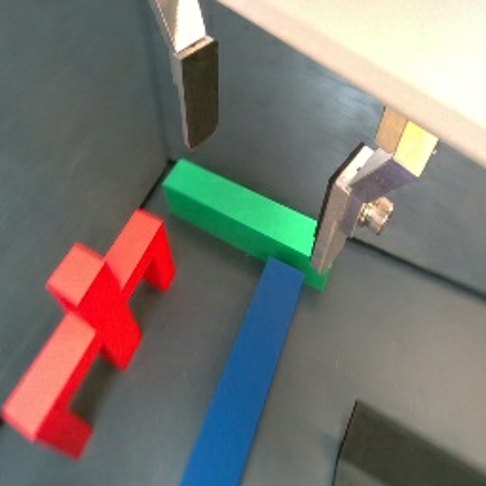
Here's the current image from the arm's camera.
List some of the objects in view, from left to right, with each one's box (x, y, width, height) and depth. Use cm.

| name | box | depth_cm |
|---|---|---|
| red block | [2, 313, 99, 145] | 20.4 |
| red block | [46, 243, 94, 125] | 21.0 |
| red block | [104, 211, 71, 87] | 26.4 |
| green rectangular block | [163, 159, 165, 131] | 31.1 |
| blue rectangular block | [180, 258, 124, 228] | 21.5 |

